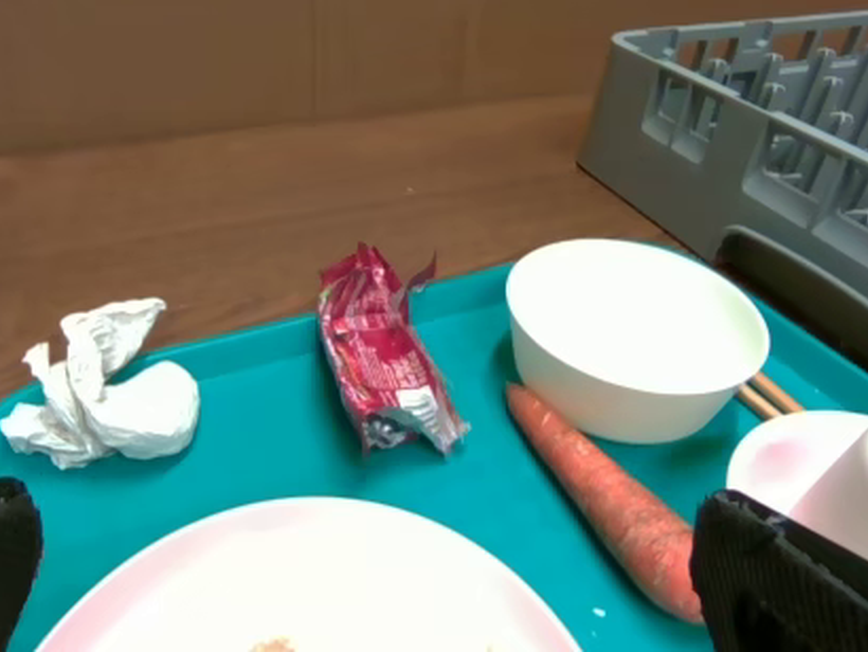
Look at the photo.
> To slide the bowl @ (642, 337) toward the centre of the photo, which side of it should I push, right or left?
right
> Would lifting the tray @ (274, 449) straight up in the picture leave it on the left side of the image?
yes
